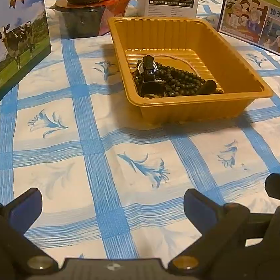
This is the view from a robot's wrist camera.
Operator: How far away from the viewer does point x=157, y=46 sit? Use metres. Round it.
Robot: 0.49
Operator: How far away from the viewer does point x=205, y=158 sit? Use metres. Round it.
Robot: 0.31
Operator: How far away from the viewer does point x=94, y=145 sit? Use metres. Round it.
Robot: 0.31
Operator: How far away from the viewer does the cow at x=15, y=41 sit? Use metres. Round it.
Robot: 0.34
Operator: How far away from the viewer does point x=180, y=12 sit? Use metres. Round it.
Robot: 0.54
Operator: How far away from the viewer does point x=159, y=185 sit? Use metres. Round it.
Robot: 0.28
